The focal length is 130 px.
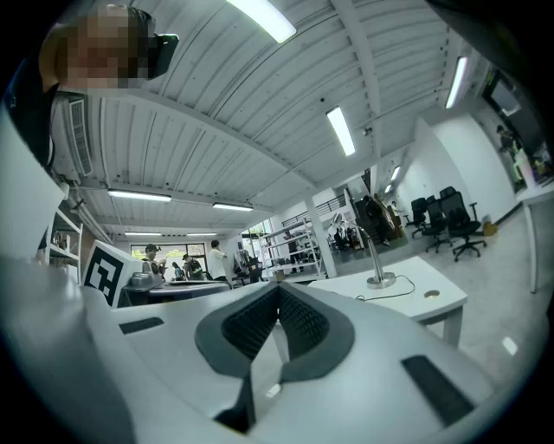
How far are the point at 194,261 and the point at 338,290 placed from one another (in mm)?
4140

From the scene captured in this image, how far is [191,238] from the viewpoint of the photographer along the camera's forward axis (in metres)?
5.11

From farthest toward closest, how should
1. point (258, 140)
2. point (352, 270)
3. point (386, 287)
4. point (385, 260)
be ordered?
1. point (352, 270)
2. point (385, 260)
3. point (258, 140)
4. point (386, 287)

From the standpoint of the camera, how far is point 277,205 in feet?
15.89

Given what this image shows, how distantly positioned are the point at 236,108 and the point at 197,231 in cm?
483.2

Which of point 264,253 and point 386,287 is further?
point 264,253

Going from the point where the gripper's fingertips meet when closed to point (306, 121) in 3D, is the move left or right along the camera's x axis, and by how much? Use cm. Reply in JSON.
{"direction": "right", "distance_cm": 48.3}

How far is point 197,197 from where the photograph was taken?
9.857ft

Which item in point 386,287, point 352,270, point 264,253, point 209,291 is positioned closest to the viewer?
point 209,291

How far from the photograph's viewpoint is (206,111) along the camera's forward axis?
1.31 m

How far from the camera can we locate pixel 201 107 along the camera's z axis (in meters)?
1.23

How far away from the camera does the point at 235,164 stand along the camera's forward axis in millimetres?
2414

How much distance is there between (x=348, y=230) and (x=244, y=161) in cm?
474.3

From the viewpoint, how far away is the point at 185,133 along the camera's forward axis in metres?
1.49

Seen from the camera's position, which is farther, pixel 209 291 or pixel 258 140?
pixel 258 140

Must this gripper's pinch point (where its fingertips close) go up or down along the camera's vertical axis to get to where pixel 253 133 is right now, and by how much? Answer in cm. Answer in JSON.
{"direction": "up", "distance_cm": 145.1}

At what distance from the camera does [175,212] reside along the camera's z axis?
11.328 feet

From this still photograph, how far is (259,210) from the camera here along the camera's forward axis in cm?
446.9

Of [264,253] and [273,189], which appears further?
[264,253]

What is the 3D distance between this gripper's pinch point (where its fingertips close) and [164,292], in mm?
122

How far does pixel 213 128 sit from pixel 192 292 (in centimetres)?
204.3

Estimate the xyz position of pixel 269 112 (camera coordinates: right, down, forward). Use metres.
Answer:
(-0.117, -1.545, 1.562)

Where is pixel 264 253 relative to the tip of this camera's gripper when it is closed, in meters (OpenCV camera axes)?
(-0.471, 1.135, 4.484)

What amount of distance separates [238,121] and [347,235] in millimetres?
5295

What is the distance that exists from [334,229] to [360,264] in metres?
3.53

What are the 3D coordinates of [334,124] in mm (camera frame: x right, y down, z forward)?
(795, -1344, 1512)

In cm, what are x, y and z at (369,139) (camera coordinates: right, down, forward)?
(209.0, -185.8, 235.6)
